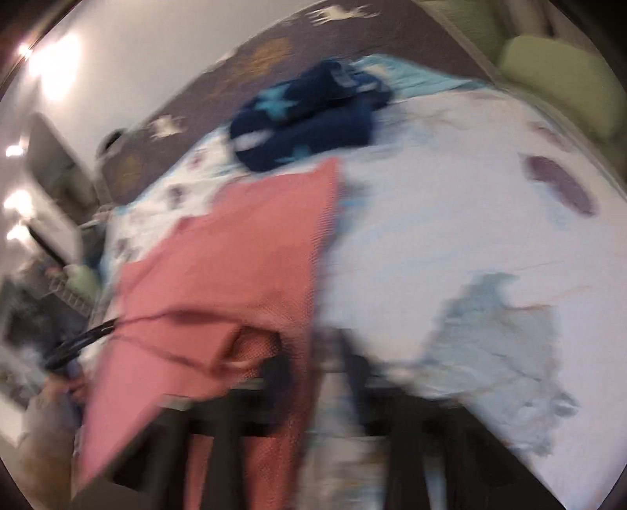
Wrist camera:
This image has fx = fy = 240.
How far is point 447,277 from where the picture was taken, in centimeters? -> 11.2 cm
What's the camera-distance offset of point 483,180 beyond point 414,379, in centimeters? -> 6.5 cm
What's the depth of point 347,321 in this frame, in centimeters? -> 11.5 cm
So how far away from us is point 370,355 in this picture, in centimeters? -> 10.0 cm
